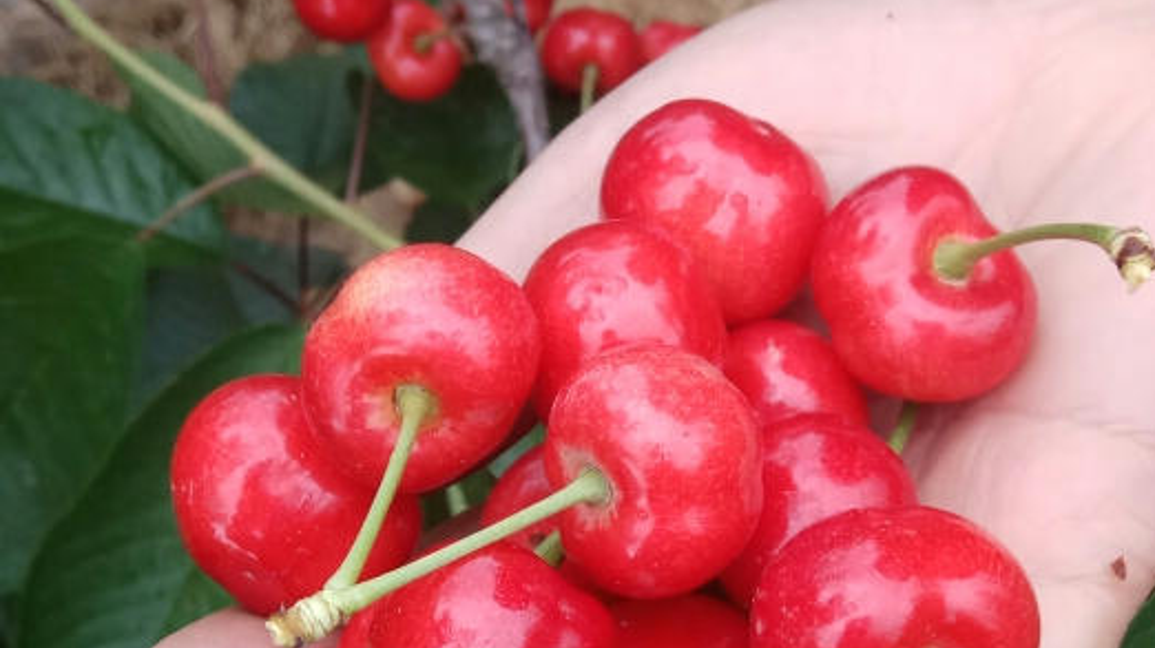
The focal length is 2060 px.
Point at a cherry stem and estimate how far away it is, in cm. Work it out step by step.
Location: (430, 565)
Endpoints: (271, 633), (605, 481)
Size in the image = √((605 - 271)² + (633 - 481)²) = 367 px
Physical size ≈ 2.9 cm
Distance = focal length × physical size / size in the image = 2060 × 2.9 / 367 = 16.3 cm
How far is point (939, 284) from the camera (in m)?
0.207
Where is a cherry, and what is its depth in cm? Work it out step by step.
Location: (656, 469)
Endpoints: (640, 350), (671, 598)
Size in the image = √((671 - 640)² + (598 - 350)²) = 250 px
Physical size ≈ 2.2 cm
Distance = focal length × physical size / size in the image = 2060 × 2.2 / 250 = 18.1 cm
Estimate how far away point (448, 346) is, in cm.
18.4
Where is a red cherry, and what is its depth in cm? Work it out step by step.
Location: (890, 622)
Endpoints: (753, 642), (1036, 602)
Size in the image = √((1036 - 753)² + (642 - 602)²) = 286 px
Physical size ≈ 2.4 cm
Distance = focal length × physical size / size in the image = 2060 × 2.4 / 286 = 17.3 cm
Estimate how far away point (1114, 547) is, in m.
0.203
